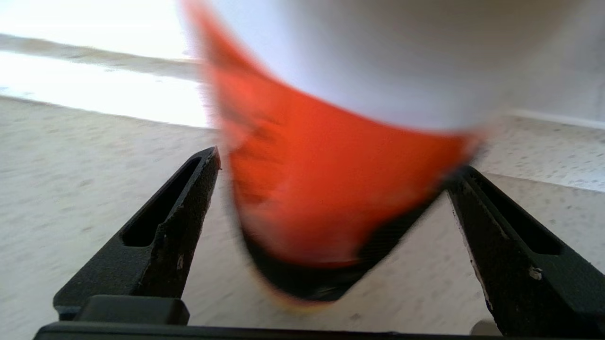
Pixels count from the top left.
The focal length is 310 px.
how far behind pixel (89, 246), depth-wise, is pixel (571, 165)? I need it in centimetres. 2.8 cm
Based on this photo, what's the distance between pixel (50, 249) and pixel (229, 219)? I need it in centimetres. 9.2 cm
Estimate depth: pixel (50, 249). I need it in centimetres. 15.8 cm
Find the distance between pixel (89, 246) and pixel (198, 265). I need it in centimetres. 5.8 cm
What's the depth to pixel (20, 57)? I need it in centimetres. 17.9 cm
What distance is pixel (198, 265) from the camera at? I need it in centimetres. 16.3 cm
